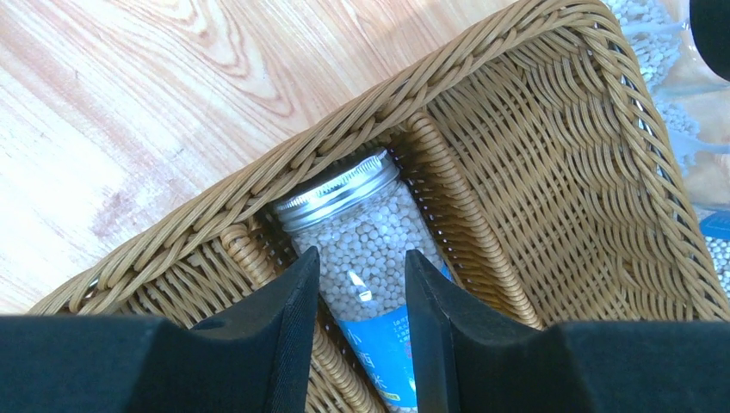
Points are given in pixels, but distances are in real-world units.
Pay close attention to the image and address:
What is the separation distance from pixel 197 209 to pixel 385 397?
0.373ft

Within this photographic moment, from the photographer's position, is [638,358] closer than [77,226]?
Yes

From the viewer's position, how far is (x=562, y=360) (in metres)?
0.038

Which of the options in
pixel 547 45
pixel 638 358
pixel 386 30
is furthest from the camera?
pixel 386 30

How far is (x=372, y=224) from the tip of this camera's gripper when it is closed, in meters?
0.013

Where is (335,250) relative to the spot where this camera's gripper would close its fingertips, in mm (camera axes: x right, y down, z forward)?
(-14, -2, 3)

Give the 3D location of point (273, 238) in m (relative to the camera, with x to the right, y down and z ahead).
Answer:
(-0.051, 0.015, 0.191)

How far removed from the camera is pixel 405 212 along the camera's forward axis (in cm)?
15.5

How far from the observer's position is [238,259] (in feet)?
0.464

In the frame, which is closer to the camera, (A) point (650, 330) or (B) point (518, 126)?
(A) point (650, 330)

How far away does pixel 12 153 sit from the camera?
0.569ft

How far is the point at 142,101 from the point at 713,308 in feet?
1.048

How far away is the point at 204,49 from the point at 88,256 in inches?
4.73

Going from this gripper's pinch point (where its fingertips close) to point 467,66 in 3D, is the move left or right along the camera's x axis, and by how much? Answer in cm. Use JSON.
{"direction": "right", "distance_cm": 4.0}

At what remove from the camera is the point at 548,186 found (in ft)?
0.755

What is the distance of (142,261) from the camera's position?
0.135m

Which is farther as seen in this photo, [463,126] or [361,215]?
[463,126]

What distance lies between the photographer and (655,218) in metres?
0.193

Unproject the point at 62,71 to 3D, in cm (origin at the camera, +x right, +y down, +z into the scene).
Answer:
(-14.6, -6.5, 17.3)

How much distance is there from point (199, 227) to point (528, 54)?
0.181 meters

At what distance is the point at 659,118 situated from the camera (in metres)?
0.173

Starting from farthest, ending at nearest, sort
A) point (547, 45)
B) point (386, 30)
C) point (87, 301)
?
point (386, 30)
point (547, 45)
point (87, 301)

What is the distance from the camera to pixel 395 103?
0.484 feet

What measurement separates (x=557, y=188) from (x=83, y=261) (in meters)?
0.267

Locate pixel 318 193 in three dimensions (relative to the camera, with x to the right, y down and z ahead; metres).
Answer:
(-0.021, -0.007, 0.144)

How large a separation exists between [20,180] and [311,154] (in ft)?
0.486

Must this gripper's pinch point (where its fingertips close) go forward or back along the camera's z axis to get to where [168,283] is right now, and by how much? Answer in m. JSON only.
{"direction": "forward", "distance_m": 0.038}
